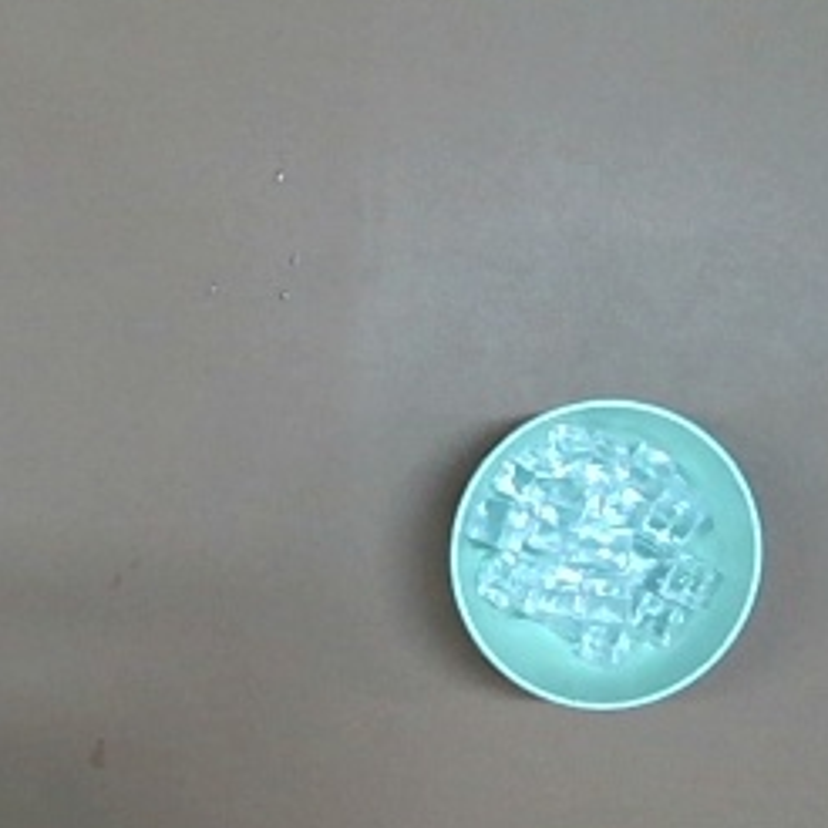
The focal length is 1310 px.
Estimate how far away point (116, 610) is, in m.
0.62
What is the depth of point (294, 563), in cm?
61.3
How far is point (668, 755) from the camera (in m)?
0.62
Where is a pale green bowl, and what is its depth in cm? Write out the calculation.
Pixel: (526, 651)
Opposite edges: (452, 555), (762, 555)
Span in the image = 762 - 452 = 310 px
Actual span ≈ 13.4 cm
Distance from the camera = focal length * actual span / span in the image = 1310 * 13.4 / 310 = 56.6 cm
